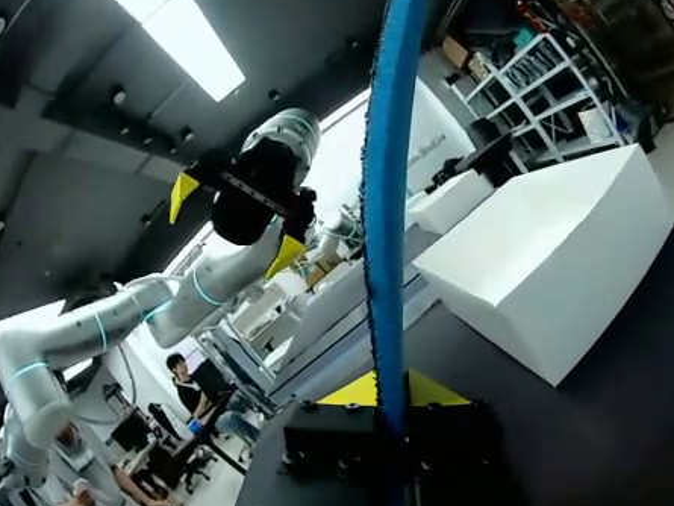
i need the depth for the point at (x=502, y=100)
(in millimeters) 3864mm.
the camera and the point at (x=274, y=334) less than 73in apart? No.
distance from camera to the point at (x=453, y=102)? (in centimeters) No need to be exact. 433cm.
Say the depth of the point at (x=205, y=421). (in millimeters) 1668mm.
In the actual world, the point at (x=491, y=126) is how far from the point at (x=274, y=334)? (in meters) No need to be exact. 4.21m.
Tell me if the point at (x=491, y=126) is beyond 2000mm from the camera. Yes.
